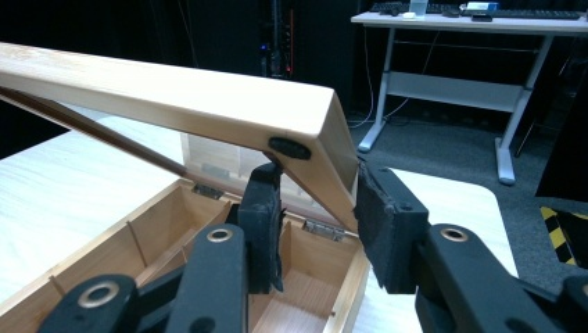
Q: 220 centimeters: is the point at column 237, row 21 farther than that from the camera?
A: No.
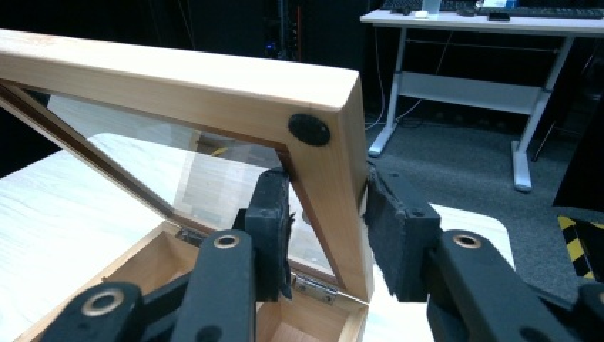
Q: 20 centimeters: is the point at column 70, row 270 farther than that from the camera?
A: Yes.
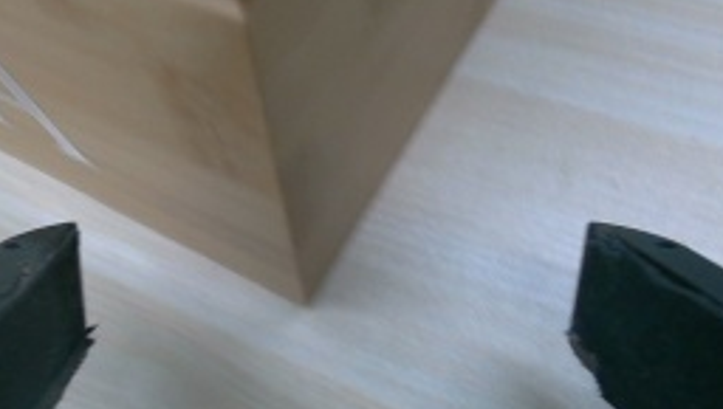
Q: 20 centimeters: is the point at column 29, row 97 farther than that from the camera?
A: No.
